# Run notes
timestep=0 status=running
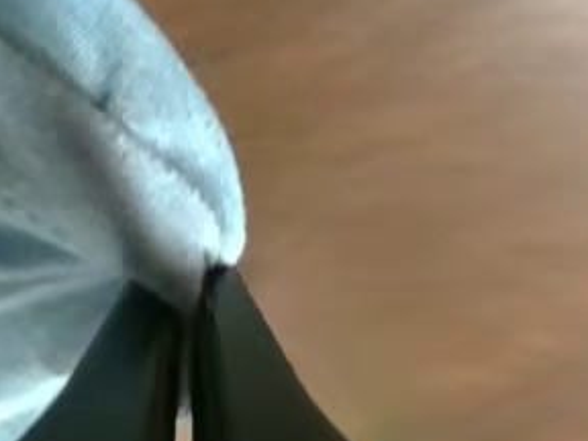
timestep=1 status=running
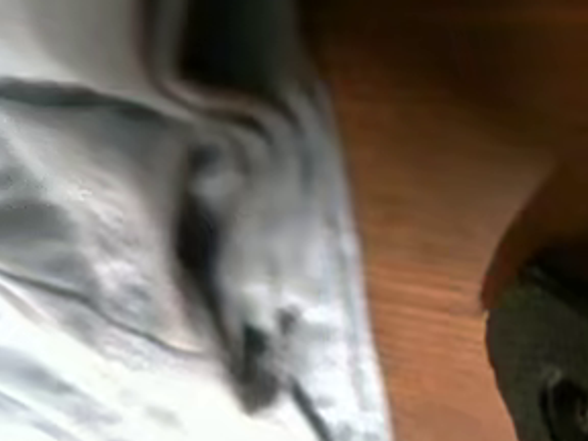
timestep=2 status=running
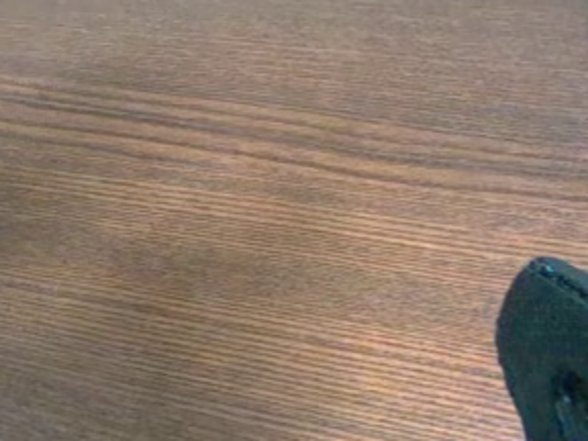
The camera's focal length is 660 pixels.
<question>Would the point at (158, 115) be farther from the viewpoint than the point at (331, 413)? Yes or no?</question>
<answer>yes</answer>
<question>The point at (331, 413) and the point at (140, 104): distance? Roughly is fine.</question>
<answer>Estimated: 0.16 m.</answer>
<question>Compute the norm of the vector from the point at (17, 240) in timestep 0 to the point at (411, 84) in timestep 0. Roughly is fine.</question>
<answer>Somewhere around 0.05 m.</answer>
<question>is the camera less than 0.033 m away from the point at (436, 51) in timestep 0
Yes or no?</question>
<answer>no</answer>
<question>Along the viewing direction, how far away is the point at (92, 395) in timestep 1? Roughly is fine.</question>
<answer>Maybe 0.16 m.</answer>
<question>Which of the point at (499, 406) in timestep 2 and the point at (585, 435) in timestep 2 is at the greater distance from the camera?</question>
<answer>The point at (499, 406) in timestep 2, it's more distant.</answer>
